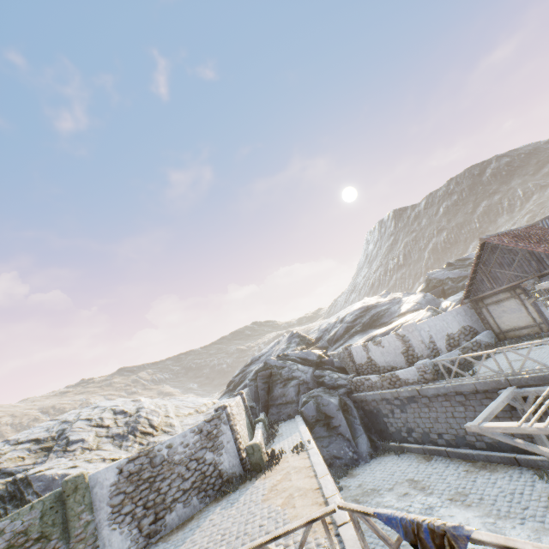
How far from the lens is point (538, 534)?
8117mm

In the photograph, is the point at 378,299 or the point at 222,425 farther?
the point at 378,299

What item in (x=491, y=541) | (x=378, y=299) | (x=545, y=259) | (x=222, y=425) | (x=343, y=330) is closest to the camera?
(x=491, y=541)

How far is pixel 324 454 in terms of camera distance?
1750 cm

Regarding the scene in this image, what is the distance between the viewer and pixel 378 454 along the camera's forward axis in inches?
659

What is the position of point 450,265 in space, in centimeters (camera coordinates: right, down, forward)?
(2302, -118, 3584)

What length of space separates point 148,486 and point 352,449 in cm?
1224

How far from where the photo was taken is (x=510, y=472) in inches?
433

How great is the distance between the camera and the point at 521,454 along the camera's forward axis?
11125 millimetres

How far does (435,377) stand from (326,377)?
8564mm

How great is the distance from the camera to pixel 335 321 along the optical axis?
3422 centimetres

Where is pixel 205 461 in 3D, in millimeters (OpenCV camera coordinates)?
(-2981, 8092, 11852)

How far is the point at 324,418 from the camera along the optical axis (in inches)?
740

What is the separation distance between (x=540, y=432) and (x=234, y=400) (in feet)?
47.2

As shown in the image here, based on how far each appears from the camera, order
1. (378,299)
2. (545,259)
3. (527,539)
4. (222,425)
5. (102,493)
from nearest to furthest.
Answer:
1. (527,539)
2. (102,493)
3. (222,425)
4. (545,259)
5. (378,299)

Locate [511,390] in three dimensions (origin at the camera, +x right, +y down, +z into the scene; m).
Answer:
(9.10, 4.46, 10.53)

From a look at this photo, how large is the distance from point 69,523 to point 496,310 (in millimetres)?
22107

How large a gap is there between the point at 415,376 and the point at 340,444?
6.79 meters

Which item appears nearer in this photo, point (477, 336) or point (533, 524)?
point (533, 524)

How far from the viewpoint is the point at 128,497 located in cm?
1004

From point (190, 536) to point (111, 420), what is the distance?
12356mm

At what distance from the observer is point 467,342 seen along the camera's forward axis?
16.3m

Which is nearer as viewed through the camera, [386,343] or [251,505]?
[251,505]
